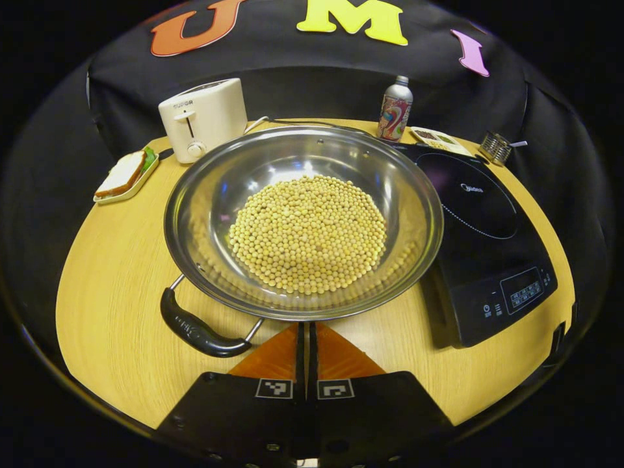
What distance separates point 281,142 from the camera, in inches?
The camera is separated from point 281,142 by 9 inches.

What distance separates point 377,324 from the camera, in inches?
The camera is separated from point 377,324 by 7 inches.

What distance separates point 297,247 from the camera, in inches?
The camera is separated from point 297,247 by 8 inches.

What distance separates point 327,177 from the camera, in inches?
The camera is separated from point 327,177 by 10 inches.

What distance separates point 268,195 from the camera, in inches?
The camera is separated from point 268,195 by 9 inches.

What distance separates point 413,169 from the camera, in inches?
The camera is separated from point 413,169 by 7 inches.

